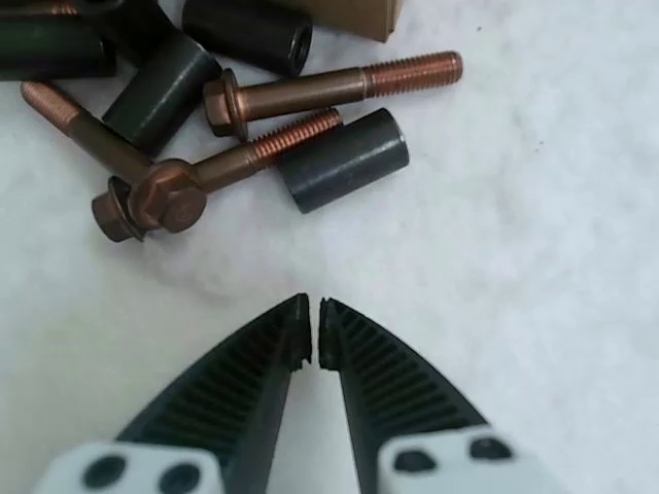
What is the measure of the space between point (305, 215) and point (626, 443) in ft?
0.351

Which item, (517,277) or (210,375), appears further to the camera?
(517,277)

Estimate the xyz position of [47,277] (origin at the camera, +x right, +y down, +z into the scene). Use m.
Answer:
(-0.085, 0.009, 0.135)

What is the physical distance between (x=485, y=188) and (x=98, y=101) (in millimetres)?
117

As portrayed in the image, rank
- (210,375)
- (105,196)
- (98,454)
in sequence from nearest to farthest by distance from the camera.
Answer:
1. (98,454)
2. (210,375)
3. (105,196)

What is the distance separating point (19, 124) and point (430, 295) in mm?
133

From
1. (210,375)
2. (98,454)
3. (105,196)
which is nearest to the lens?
(98,454)

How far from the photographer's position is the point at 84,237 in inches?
5.36

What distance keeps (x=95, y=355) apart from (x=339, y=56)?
0.367 feet

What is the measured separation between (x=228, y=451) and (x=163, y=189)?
2.41 inches

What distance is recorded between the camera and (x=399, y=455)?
0.073 m

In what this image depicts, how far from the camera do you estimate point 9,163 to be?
139 millimetres

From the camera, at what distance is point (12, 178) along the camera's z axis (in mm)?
139

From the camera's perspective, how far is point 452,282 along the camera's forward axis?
130mm

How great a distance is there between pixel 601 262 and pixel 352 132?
0.255ft

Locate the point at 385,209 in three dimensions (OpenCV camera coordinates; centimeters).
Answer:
(1.3, -1.1, 13.3)

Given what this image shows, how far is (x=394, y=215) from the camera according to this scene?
0.437 ft

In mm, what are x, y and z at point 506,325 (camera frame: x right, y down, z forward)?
(46, 22, 129)

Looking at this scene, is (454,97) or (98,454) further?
(454,97)

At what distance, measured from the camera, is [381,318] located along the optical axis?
0.131m

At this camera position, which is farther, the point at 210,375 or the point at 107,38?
the point at 107,38

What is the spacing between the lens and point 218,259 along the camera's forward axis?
0.439ft

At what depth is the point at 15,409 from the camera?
131 millimetres
